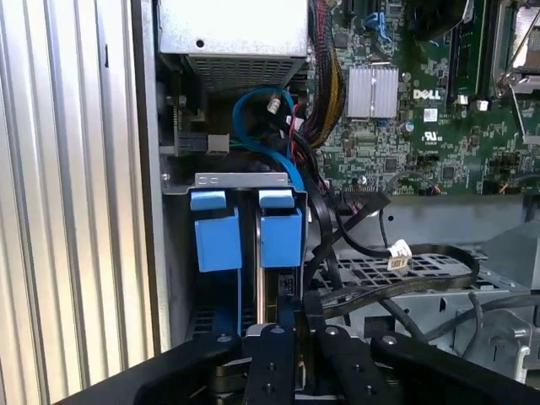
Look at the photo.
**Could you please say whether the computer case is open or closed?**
It is open.

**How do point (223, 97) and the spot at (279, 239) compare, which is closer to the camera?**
the spot at (279, 239)

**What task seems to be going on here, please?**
A robot gripper seems to be working on the parts inside a desktop computer.

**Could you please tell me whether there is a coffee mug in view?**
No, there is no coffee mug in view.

